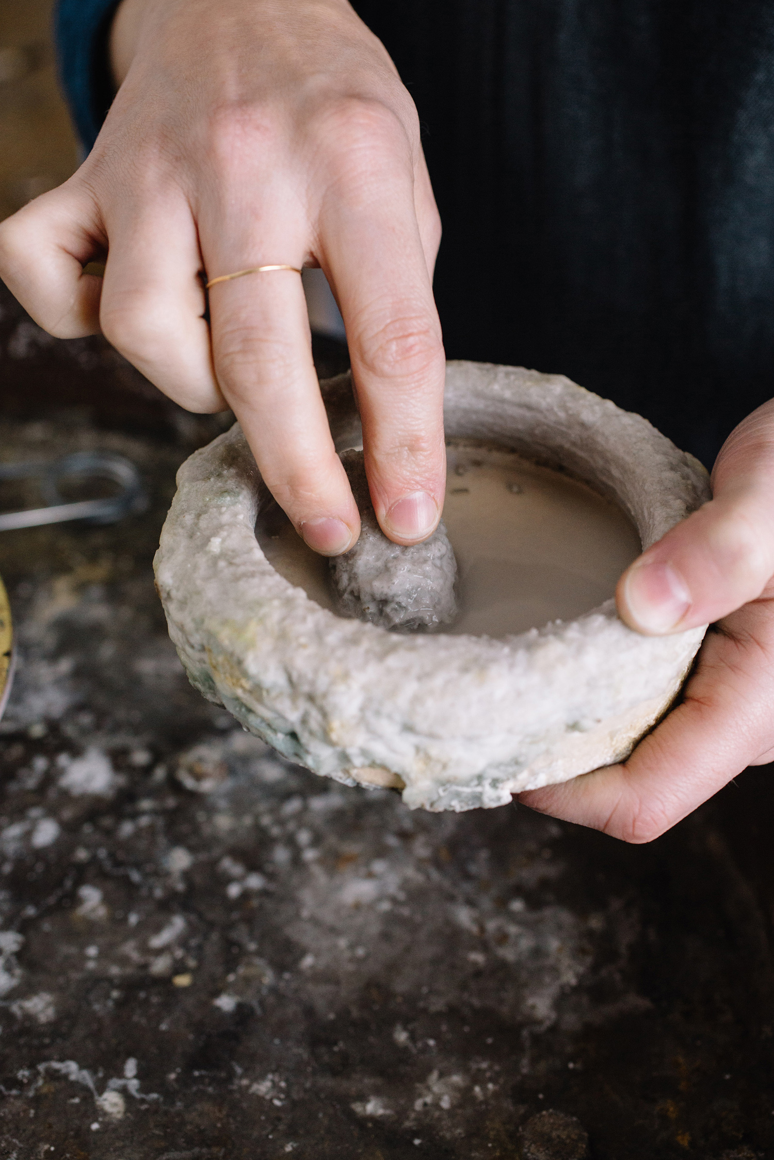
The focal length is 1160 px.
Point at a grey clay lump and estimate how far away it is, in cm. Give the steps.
Location: (393, 569)
Edge pixels: (342, 453), (431, 630)
Span in the image = sqrt((431 - 342)**2 + (630 - 453)**2) = 198 px
True span ~ 4.5 cm
Depth = focal length * true span / span in the image = 1160 * 4.5 / 198 = 26.4 cm
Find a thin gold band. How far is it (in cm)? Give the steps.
Location: (250, 271)
Edge pixels: (207, 283), (296, 266)
Span in the image = sqrt((296 - 207)**2 + (283 - 266)**2) = 91 px
True span ~ 1.8 cm
Depth = focal length * true span / span in the image = 1160 * 1.8 / 91 = 22.9 cm
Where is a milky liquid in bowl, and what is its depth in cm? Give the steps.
Location: (499, 544)
Edge pixels: (262, 548), (639, 541)
Span in the image = sqrt((639 - 262)**2 + (548 - 541)**2) = 377 px
True span ~ 9.3 cm
Depth = focal length * true span / span in the image = 1160 * 9.3 / 377 = 28.6 cm
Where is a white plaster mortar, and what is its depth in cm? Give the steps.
Location: (430, 682)
Edge pixels: (179, 645), (703, 631)
Span in the image = sqrt((703 - 179)**2 + (645 - 631)**2) = 524 px
True span ~ 10.5 cm
Depth = focal length * true span / span in the image = 1160 * 10.5 / 524 = 23.2 cm
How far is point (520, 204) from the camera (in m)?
0.395
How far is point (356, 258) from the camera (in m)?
0.233
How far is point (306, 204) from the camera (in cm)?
23.7
